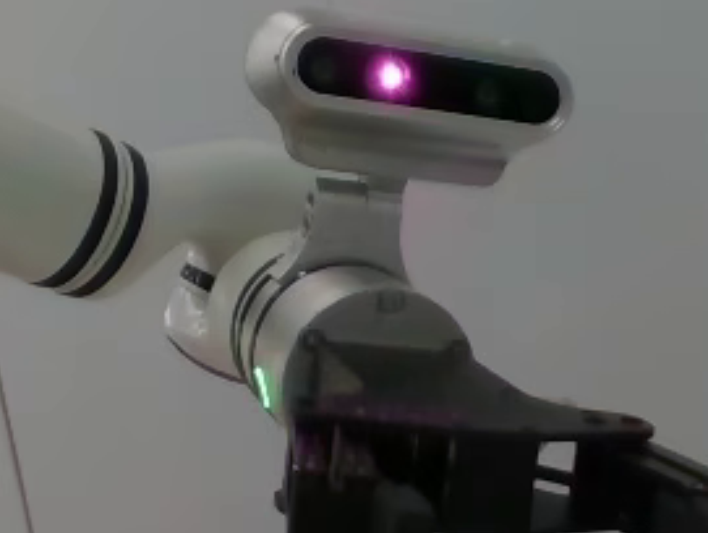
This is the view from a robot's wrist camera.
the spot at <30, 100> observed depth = 150.4 centimetres
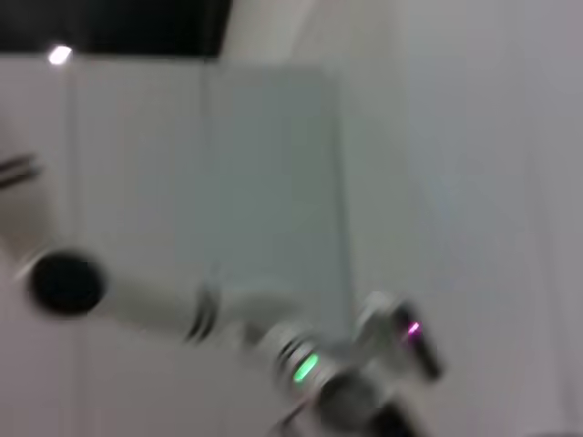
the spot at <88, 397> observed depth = 136.1 centimetres
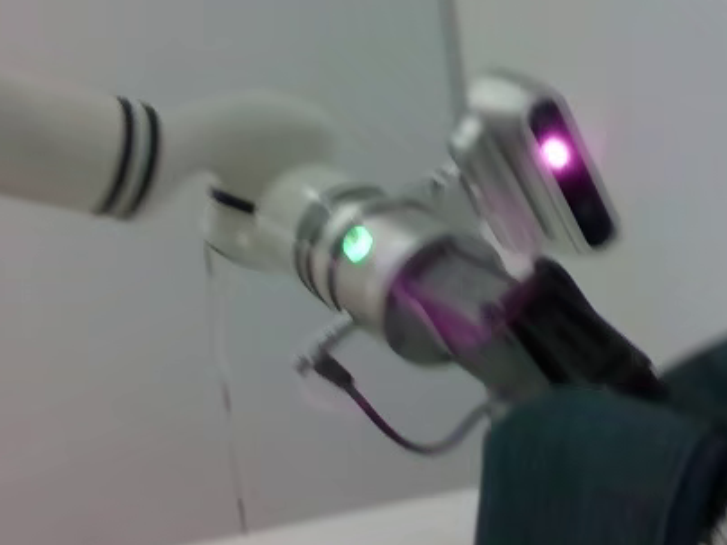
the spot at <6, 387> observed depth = 150.5 centimetres
